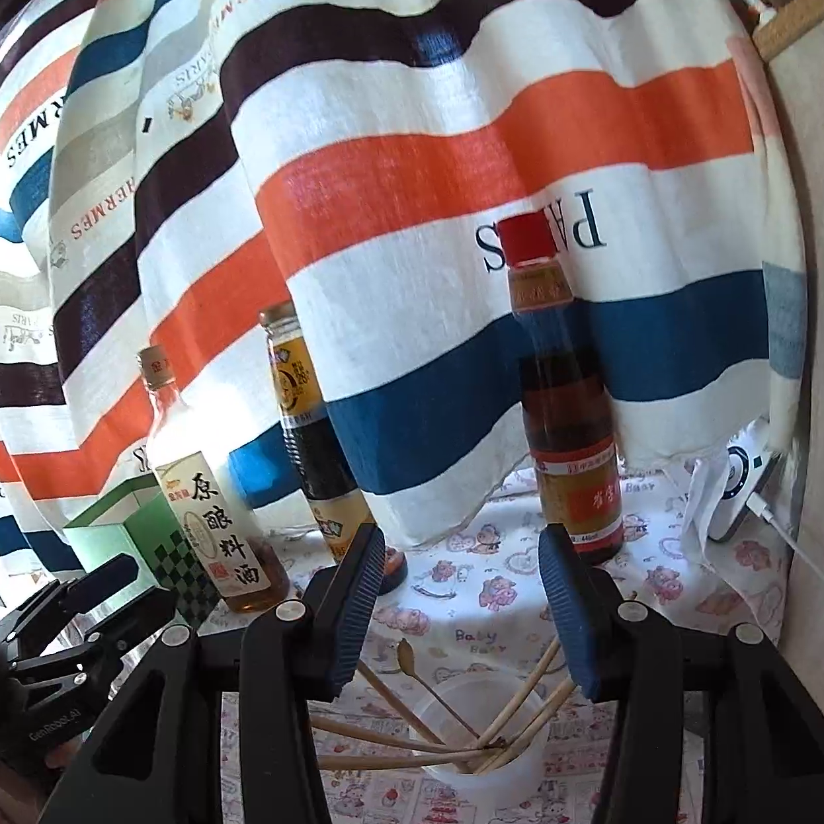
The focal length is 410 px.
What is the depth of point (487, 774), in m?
0.18
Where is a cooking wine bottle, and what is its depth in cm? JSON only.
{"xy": [218, 511], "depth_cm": 29.3}
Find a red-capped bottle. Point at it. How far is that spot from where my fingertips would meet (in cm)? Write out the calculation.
Where the fingertips would meet: pixel (466, 540), depth: about 12.9 cm
Red-capped bottle: pixel (562, 405), depth: about 26.4 cm
Forward = object depth - fingertip depth = 26.4 - 12.9 = 13.5 cm
Right of the fingertips: about 6.5 cm
Down from the fingertips: about -5.2 cm
Distance = sqrt(forward^2 + right^2 + down^2) = sqrt(13.5^2 + 6.5^2 + (-5.2)^2) = 15.9 cm
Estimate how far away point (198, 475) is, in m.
0.28
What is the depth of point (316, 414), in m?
0.28
